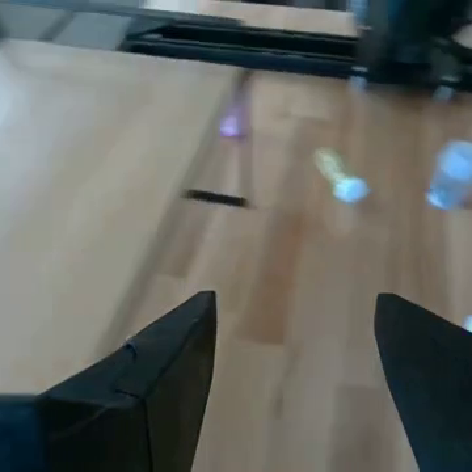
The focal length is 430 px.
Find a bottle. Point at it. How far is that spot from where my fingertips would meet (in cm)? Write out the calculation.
Where the fingertips would meet: pixel (304, 313), depth ~ 11.0 cm
Bottle: pixel (462, 157), depth ~ 36.8 cm
Forward = object depth - fingertip depth = 36.8 - 11.0 = 25.8 cm
Right of the fingertips ~ 16.1 cm
Down from the fingertips ~ -9.0 cm
Straight-line distance = sqrt(forward**2 + right**2 + down**2) = sqrt(25.8**2 + 16.1**2 + (-9.0)**2) = 31.7 cm
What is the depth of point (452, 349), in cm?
7.4
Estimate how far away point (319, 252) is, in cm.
37.9
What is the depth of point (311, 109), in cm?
50.7
